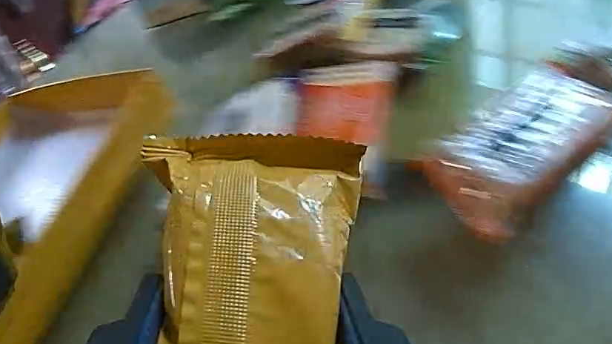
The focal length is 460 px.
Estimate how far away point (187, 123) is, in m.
0.38
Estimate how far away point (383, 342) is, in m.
0.09
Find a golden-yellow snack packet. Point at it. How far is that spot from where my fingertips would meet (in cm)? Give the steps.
Where the fingertips would meet: pixel (249, 298), depth ≈ 12.9 cm
Golden-yellow snack packet: pixel (259, 210), depth ≈ 11.5 cm
Forward = object depth − fingertip depth = 11.5 − 12.9 = -1.4 cm
Right of the fingertips ≈ 0.2 cm
Down from the fingertips ≈ -2.7 cm
Distance = √(forward² + right² + down²) = √((-1.4)² + 0.2² + (-2.7)²) = 3.0 cm
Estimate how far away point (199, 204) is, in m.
0.12
